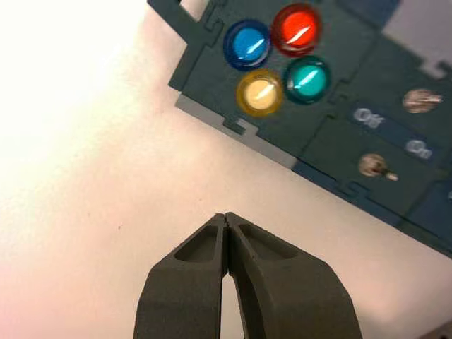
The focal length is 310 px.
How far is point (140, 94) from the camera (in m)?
0.310
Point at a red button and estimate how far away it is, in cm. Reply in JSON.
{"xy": [296, 27], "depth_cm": 20.7}
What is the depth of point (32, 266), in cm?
37.6
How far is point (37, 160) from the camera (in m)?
0.336
